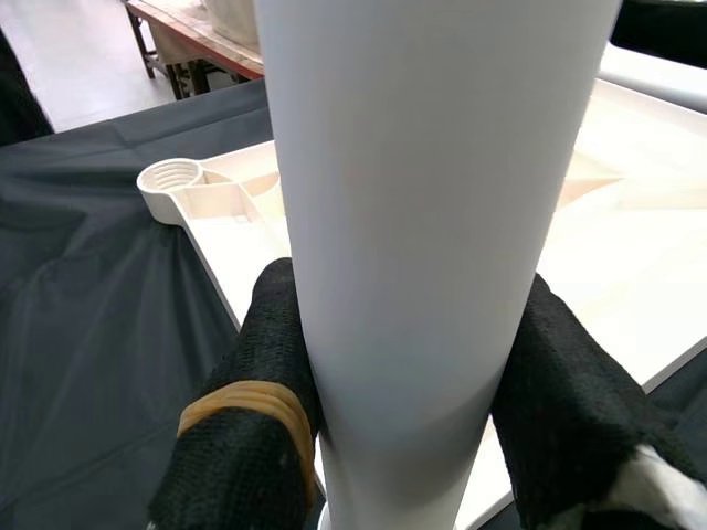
Operator: Say whether the surface at [112, 144] is located less than 7in from the camera that shot this. Reply YES or NO.
Robot: NO.
Operator: Compute the depth of the surface at [6, 390] in camera coordinates. Give it in inches. Leave out the unit.
Robot: 10
Operator: Looking at this photo, what's the depth of the surface at [193, 413]? Give it in inches. Leave out the unit.
Robot: 2
Operator: Report the depth value at the surface at [202, 364]. Give it in inches. Leave out the unit.
Robot: 10
Operator: I need to know if the surface at [164, 331] is closer than 20in to the camera. Reply YES or NO.
Robot: YES.
Operator: Work out how far the surface at [24, 474] is from the camera's viewpoint. Give it in inches. Leave out the unit.
Robot: 8
Operator: Tell me how far into the scene the surface at [343, 39] sits, measured from the camera. Give it in inches. Leave out the unit.
Robot: 2
